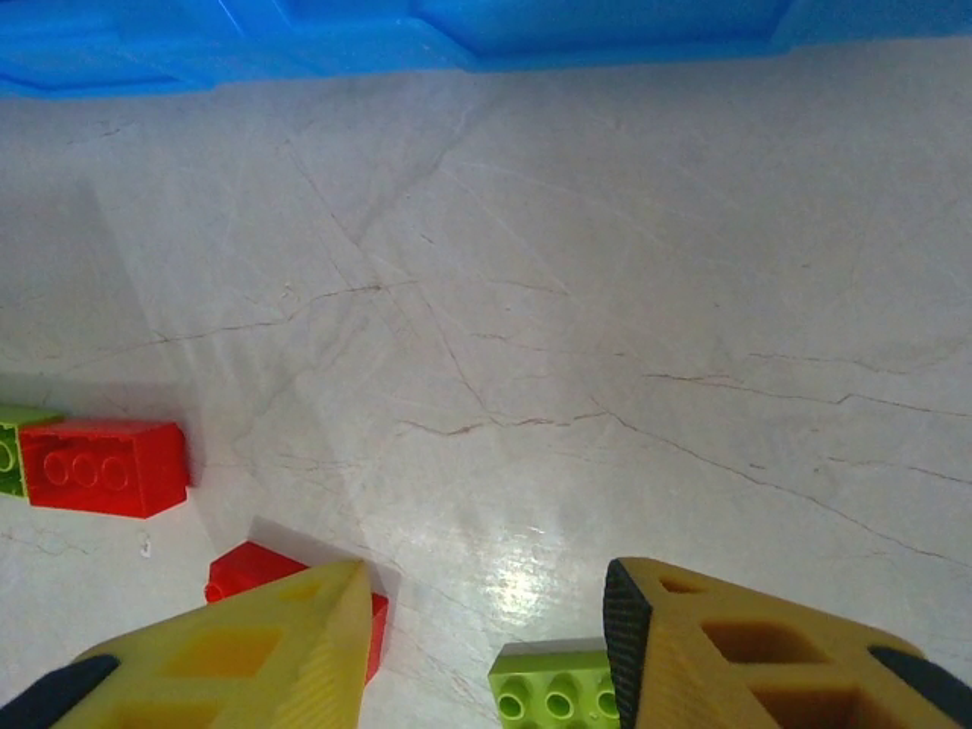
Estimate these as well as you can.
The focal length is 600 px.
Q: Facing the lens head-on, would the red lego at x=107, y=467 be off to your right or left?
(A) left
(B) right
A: B
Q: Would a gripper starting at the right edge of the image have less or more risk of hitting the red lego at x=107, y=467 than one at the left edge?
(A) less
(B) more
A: A
